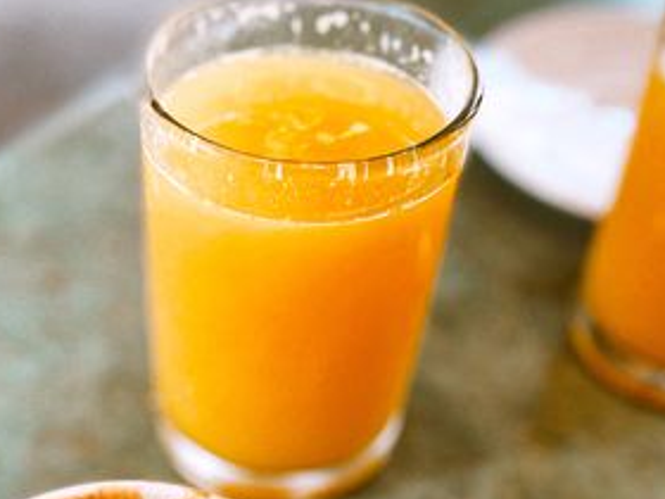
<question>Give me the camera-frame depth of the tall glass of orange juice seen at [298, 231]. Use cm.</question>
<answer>Looks like 45 cm.</answer>
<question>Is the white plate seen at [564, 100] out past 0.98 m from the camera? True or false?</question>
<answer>false</answer>
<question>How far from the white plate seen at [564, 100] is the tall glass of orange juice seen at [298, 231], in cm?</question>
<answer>My estimate is 20 cm.</answer>
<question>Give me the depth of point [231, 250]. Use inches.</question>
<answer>Depth: 18 in.</answer>
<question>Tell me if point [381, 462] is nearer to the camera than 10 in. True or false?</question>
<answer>false</answer>
